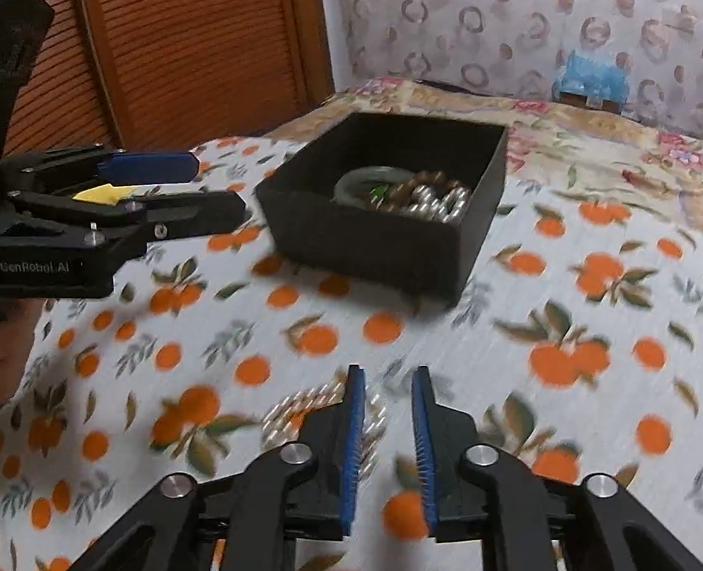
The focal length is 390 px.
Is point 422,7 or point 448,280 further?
point 422,7

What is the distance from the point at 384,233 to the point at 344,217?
0.024 metres

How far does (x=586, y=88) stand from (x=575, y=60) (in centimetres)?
17.7

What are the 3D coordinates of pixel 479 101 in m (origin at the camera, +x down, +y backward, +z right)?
(-0.647, -1.207, 0.437)

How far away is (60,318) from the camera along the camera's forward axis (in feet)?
0.873

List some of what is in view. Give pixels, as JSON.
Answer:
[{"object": "pale bead strand", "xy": [284, 413]}]

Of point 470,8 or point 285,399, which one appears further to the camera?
point 470,8

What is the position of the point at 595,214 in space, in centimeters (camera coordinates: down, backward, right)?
(-5.3, -24.3, 17.7)

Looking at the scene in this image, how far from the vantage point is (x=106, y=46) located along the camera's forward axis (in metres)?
0.656

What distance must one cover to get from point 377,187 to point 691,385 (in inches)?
10.03

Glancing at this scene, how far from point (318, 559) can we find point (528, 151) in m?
1.039

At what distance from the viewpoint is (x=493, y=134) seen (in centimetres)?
24.8

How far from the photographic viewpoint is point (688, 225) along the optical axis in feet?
2.041

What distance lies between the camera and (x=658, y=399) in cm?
14.2

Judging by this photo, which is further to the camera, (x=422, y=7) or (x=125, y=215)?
(x=422, y=7)

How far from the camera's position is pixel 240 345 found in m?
0.217

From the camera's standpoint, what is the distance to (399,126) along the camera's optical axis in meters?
0.282

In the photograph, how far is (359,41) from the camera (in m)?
1.981
